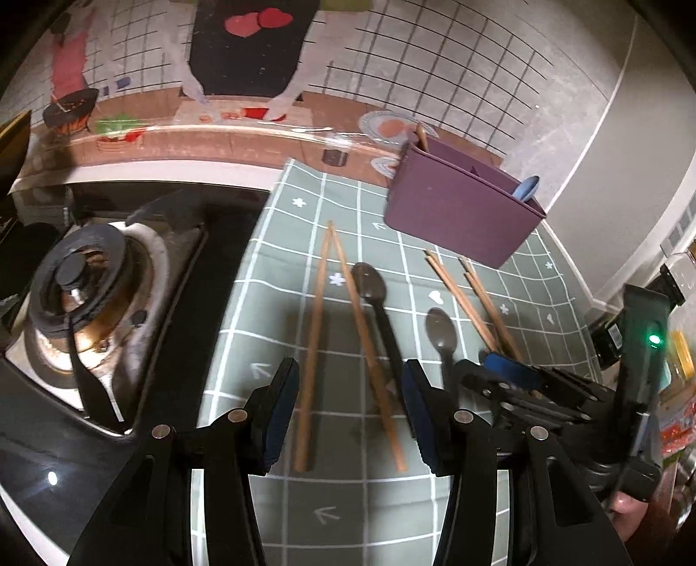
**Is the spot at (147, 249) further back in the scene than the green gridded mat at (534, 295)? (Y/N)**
N

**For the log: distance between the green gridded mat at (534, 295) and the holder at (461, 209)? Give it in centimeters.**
About 17.5 centimeters, straight-line.

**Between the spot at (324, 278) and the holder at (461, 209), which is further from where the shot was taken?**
the holder at (461, 209)

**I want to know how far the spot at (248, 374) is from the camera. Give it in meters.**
Looks like 0.162 meters.

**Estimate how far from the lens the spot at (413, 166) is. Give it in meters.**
Somewhere near 0.247 meters.

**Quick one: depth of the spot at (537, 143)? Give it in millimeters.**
Maybe 290 millimeters.

